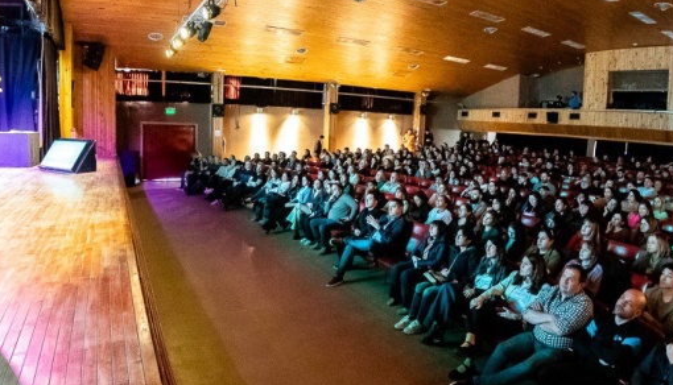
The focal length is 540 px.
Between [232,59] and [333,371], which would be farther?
[232,59]

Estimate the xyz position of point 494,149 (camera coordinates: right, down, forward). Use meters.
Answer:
(5.85, -1.59, 19.38)

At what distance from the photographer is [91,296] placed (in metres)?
3.98

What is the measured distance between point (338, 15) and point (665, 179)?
27.2ft

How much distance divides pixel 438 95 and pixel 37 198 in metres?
18.6

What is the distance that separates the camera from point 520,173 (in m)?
11.4

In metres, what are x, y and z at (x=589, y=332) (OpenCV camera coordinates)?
(1.85, 1.03, 3.77)

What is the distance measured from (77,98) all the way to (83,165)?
12.3ft

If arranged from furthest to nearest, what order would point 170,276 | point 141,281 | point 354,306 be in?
point 170,276 > point 354,306 > point 141,281

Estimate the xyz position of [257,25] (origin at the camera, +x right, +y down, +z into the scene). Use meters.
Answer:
(-1.86, -4.04, 13.20)

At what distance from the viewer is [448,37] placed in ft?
47.3

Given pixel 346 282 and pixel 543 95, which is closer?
pixel 346 282

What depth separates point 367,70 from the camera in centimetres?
1866

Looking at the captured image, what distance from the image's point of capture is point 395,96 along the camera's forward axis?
22538mm

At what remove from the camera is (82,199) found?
312 inches

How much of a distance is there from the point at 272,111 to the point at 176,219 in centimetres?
946

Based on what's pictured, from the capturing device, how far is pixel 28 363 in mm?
2938

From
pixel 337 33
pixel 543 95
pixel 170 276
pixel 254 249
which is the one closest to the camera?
pixel 170 276

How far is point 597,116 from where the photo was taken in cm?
1623

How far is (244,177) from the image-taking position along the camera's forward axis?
12587 millimetres

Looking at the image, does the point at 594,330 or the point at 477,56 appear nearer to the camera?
the point at 594,330

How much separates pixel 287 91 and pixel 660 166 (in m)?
12.6

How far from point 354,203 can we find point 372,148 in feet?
48.0
